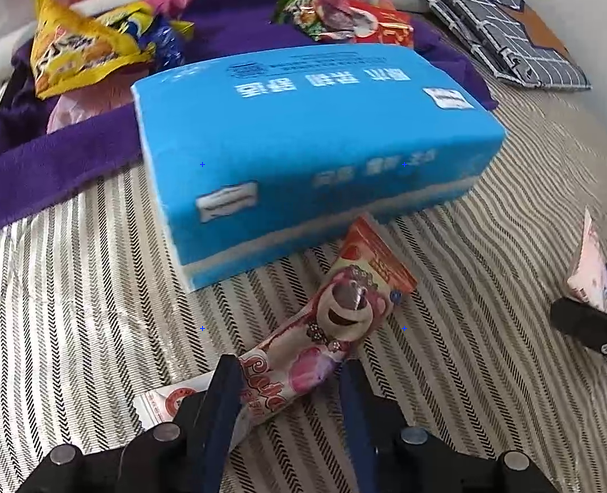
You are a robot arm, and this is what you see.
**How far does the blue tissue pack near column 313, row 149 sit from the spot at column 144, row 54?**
They're about 5.1 inches apart.

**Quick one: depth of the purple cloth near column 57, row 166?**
Roughly 5.7 inches.

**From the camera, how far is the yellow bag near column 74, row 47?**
The depth is 5.2 inches.

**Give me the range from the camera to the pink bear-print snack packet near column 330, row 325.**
It's 4.6 inches away.

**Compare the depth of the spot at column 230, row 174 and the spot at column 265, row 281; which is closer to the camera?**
Pretty sure it's the spot at column 230, row 174.

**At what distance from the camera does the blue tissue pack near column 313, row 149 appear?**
Its depth is about 4.4 inches.

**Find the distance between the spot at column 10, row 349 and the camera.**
Close to 4.5 inches.

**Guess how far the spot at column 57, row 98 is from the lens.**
8.0 inches, roughly.

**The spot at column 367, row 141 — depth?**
About 4.6 inches.

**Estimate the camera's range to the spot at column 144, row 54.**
I'd say 6.3 inches.

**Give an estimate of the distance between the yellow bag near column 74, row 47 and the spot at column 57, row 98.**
About 4.0 inches, straight-line.

